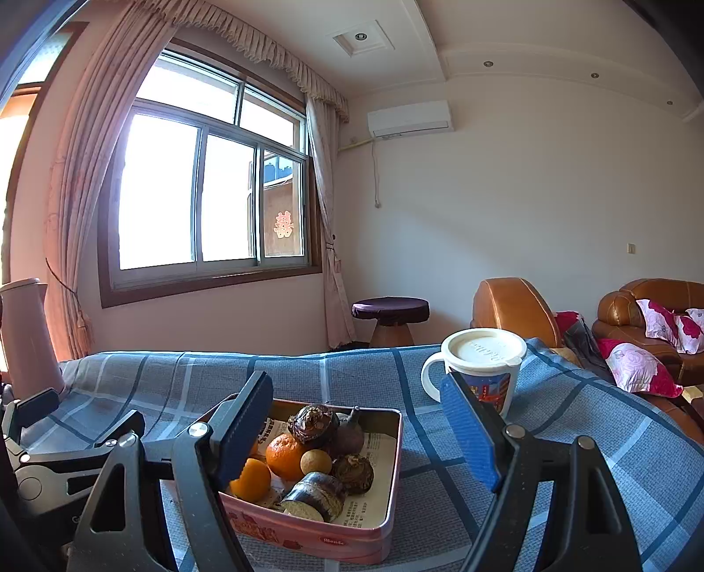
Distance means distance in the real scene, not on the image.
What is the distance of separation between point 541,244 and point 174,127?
9.396 ft

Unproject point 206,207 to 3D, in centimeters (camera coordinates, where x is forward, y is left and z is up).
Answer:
(140.4, 91.1, 58.6)

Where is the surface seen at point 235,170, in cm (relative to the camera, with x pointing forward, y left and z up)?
(157.5, 82.5, 91.2)

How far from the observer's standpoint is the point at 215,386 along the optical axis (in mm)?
334

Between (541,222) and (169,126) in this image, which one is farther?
(541,222)

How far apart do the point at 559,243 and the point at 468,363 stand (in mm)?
2386

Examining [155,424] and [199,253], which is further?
[199,253]

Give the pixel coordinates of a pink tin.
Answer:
(352, 541)

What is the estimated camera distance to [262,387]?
0.11 m

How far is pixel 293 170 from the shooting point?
214.5cm

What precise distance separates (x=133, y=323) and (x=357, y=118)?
2.68 metres

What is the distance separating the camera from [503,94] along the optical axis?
1730mm

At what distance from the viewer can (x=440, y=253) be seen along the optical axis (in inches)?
90.50

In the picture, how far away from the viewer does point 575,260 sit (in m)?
1.79

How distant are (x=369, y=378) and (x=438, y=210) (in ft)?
7.31

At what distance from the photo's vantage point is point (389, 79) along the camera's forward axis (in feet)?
6.60

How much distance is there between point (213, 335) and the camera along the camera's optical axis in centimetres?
139.4
